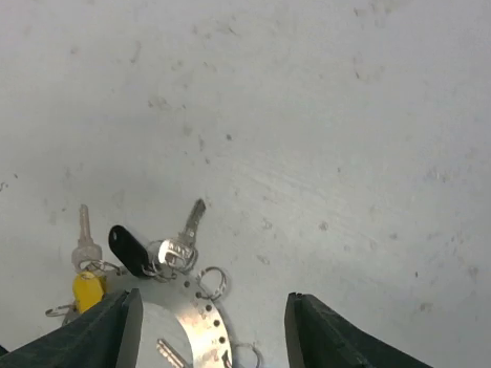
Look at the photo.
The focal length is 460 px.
Please indicate whether the yellow-headed key at (x=88, y=284) is to the left or right of the robot's gripper in the image.
left
Is the gripper's fingertip position past the silver key at (x=88, y=252) after moving 30 centimeters forward? Answer yes or no.
yes
Which side of the jaws is the silver key at (x=88, y=252) on in the picture, left or right?
left
